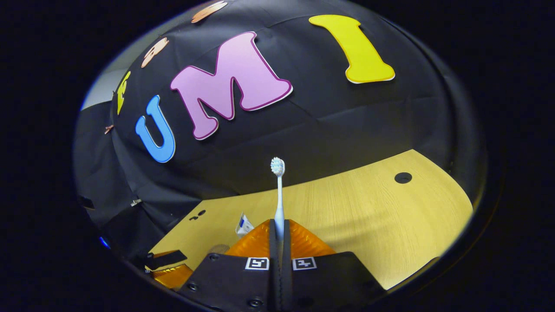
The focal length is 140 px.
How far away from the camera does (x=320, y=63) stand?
0.837 ft

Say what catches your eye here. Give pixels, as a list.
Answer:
- toothbrush (278, 195)

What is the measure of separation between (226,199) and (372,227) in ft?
1.892

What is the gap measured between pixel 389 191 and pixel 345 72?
1.163ft

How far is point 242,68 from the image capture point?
283 mm

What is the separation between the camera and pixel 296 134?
37.2 cm

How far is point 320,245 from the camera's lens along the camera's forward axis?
0.083m

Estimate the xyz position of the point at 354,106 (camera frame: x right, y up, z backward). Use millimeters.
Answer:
(203, 161, -300)

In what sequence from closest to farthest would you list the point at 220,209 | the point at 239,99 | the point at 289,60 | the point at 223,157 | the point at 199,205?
the point at 289,60 < the point at 239,99 < the point at 223,157 < the point at 220,209 < the point at 199,205

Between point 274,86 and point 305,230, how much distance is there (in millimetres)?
348

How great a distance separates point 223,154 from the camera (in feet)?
1.455

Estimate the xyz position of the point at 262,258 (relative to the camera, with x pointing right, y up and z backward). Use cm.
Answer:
(-0.9, -7.1, -6.6)

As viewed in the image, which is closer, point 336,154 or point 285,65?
point 285,65

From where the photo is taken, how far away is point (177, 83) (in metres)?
0.308

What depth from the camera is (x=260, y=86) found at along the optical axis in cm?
30.9

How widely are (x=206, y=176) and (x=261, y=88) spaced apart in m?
0.440

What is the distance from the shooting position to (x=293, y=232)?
11.0cm

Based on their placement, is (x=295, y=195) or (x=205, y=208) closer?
(x=295, y=195)
